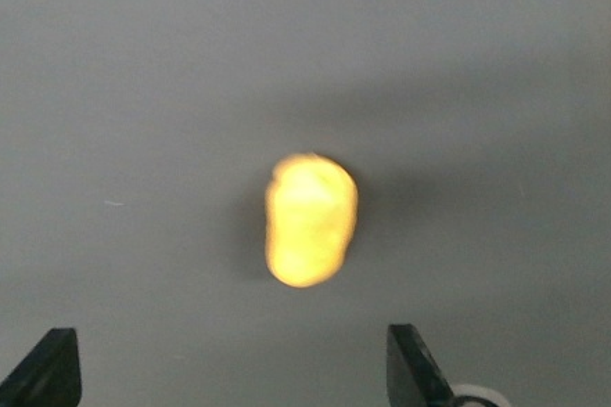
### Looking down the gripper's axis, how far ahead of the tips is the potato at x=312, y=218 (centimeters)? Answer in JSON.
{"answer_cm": 18.3}

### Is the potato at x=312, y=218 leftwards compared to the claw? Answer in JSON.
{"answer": false}

